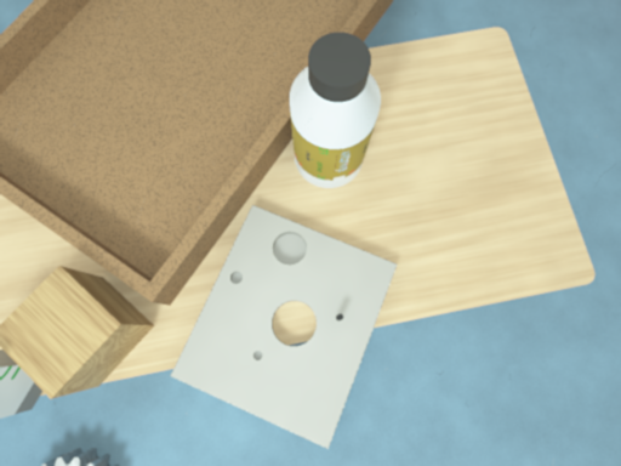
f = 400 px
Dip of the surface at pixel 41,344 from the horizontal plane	0 deg
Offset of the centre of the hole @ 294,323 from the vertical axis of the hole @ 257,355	3 cm
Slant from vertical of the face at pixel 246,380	90 deg
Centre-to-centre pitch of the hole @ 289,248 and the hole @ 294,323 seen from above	5 cm
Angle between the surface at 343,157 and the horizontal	90 deg
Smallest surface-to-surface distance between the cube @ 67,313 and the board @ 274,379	3 cm
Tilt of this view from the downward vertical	14 deg
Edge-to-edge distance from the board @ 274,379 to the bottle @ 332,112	3 cm
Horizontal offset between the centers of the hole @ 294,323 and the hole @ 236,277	5 cm
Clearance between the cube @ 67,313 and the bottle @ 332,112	14 cm
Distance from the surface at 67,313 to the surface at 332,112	18 cm
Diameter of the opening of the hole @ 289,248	2 cm
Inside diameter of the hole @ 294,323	3 cm
